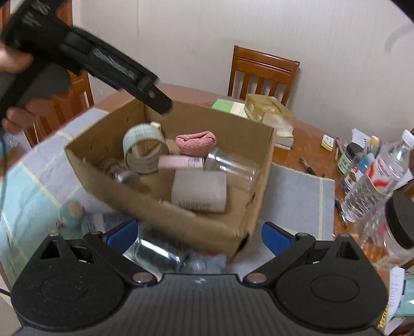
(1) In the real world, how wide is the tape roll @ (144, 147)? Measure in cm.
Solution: 7.8
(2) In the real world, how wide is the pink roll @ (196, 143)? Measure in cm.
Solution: 4.4
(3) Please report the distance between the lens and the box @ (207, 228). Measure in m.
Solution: 0.186
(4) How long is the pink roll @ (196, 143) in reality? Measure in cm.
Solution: 6.8
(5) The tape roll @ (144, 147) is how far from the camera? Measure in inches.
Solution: 13.9
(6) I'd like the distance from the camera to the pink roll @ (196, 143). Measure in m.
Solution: 0.327
